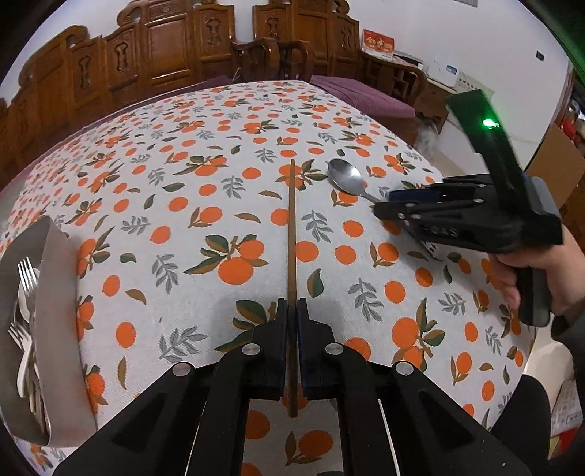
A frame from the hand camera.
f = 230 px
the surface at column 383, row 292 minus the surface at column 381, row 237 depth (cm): -3.3
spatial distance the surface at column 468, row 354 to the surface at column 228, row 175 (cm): 31.0
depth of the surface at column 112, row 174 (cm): 23.2
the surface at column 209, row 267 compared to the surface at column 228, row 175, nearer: surface at column 209, row 267
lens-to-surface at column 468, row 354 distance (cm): 14.1
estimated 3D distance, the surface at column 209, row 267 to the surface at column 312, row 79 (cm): 113.3
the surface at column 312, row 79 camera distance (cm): 88.6
